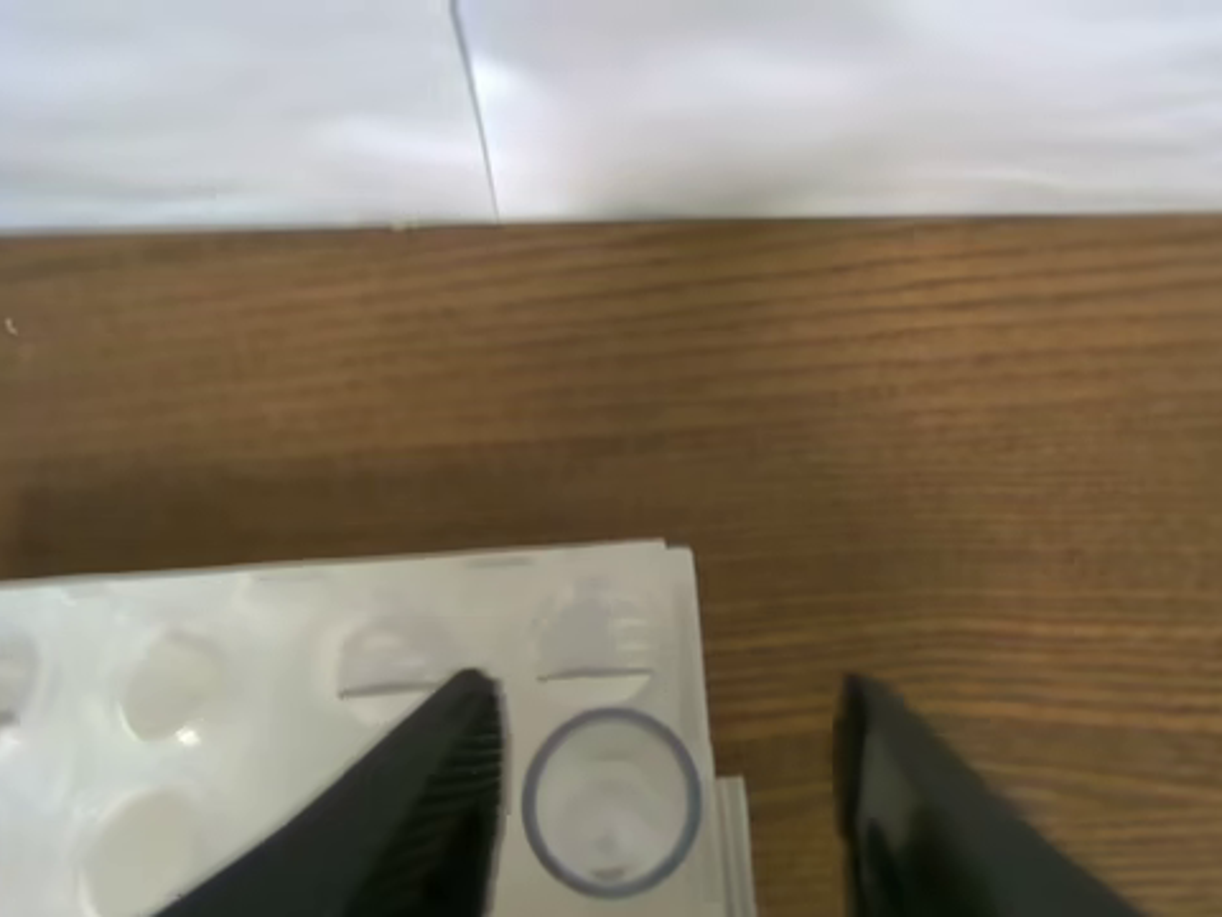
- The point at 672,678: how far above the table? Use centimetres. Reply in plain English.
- Its height is 9.1 centimetres.
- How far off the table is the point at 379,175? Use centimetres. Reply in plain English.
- It's 2.2 centimetres up.
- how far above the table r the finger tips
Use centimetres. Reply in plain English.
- The tips are 11.2 centimetres up.
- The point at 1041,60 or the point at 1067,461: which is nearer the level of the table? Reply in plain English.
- It's the point at 1067,461.
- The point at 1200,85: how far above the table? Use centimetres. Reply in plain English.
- It's 5.2 centimetres up.
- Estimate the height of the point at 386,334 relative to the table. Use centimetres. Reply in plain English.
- It's 0.0 centimetres up.
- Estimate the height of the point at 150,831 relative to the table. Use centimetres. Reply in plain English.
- It's 9.0 centimetres up.
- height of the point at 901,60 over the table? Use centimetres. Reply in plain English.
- Its height is 6.1 centimetres.
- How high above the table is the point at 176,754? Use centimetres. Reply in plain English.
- Its height is 9.2 centimetres.
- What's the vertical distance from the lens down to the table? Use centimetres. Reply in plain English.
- The camera is at 21.5 centimetres.
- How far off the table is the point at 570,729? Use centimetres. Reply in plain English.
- It's 9.2 centimetres up.
